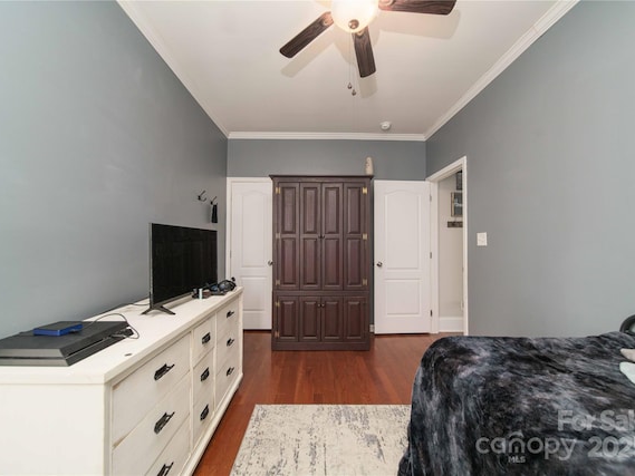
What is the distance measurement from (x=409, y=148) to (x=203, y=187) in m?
2.83

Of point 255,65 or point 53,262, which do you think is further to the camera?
point 255,65

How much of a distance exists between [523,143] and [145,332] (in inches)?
105

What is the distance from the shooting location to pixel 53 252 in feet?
3.77

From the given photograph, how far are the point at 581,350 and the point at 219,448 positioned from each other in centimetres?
199

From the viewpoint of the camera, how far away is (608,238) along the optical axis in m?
1.35

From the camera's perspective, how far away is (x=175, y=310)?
1.52 m

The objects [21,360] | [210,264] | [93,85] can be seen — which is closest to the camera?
[21,360]

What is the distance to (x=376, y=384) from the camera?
7.56ft

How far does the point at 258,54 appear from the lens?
2.07m

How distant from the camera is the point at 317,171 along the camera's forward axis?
3666 mm

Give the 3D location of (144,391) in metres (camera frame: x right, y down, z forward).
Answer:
(-0.66, 0.59, 0.97)

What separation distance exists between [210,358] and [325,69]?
246cm

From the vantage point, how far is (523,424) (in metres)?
0.74

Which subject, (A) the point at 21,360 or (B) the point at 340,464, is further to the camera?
(B) the point at 340,464

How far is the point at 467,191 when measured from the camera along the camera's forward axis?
2.65 metres

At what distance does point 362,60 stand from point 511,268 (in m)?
1.91

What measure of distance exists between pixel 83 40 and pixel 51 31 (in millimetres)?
179

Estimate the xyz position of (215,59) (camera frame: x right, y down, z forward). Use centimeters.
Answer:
(-85, -150, 214)

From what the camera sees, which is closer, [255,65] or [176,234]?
[176,234]

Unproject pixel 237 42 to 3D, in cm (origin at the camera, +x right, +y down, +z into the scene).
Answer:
(-61, -150, 195)

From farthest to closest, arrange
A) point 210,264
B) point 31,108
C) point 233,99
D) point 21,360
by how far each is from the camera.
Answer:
1. point 233,99
2. point 210,264
3. point 31,108
4. point 21,360

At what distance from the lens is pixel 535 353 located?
3.60 feet
